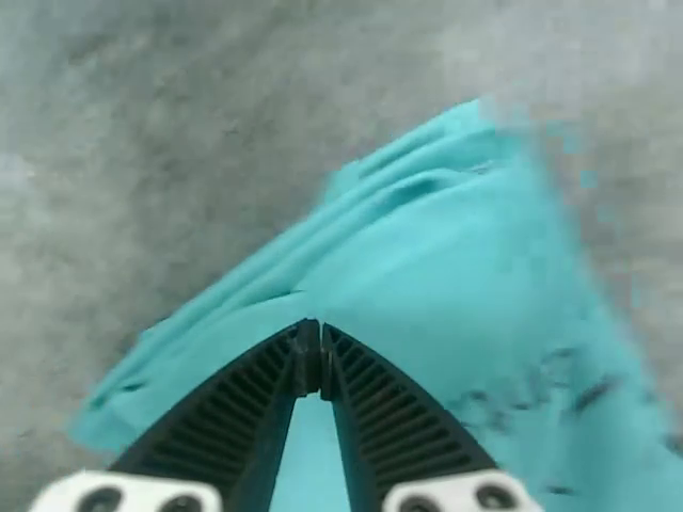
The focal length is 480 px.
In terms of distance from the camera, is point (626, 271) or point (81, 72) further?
point (626, 271)

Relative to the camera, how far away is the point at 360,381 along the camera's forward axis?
0.104 metres

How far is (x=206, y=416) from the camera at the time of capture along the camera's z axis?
9.1 centimetres

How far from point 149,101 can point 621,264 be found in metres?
0.164

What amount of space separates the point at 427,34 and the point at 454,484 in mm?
130

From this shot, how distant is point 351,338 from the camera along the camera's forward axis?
0.392 feet

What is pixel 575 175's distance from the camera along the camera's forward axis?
161mm

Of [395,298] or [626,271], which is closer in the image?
[395,298]

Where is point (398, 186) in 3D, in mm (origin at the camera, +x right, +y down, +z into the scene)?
(14, -21, 147)

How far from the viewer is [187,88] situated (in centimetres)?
14.8

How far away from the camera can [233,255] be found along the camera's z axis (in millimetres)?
157

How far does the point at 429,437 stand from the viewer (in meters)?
0.088

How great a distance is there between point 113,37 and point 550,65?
136mm

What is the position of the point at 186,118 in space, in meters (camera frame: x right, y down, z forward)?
(-0.051, -0.043, 0.150)

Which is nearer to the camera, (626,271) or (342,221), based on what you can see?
(342,221)

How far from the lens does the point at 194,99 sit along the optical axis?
14.9cm

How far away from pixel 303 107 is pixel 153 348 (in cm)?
8.9

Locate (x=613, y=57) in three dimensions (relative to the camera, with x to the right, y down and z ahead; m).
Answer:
(0.085, -0.065, 0.157)

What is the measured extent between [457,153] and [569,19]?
58 mm

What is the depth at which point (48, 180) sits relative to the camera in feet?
0.491

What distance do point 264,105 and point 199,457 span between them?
106mm
